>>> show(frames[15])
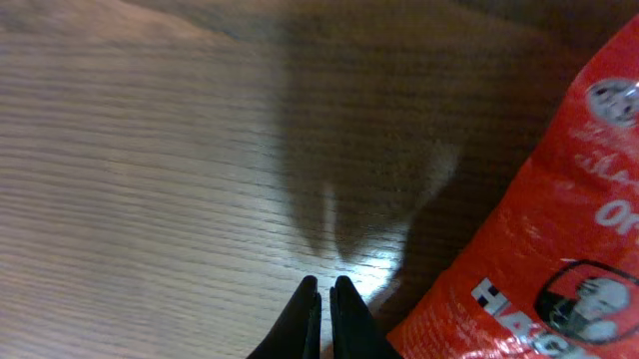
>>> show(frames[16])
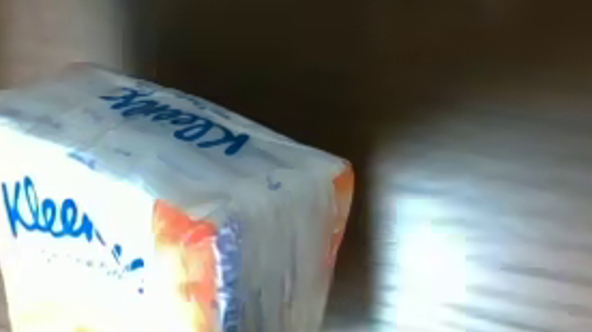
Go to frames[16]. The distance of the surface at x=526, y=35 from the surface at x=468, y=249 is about 4 centimetres.
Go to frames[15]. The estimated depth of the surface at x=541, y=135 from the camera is 8 centimetres.
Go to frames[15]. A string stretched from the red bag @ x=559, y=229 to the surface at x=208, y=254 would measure 11 centimetres.
